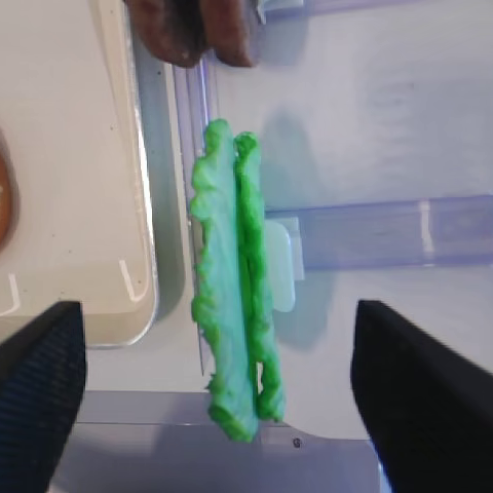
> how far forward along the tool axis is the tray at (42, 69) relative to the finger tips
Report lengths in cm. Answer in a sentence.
The remaining forward travel before the fingers are even with the tray at (42, 69) is 17.8cm.
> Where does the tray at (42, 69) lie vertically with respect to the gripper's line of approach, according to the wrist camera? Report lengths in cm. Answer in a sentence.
The TCP, moving up or down in the tool frame to center on the tray at (42, 69), needs to go 4.9cm up.
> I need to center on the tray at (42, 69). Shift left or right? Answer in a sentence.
The side of the gripper that the tray at (42, 69) is on is the left.
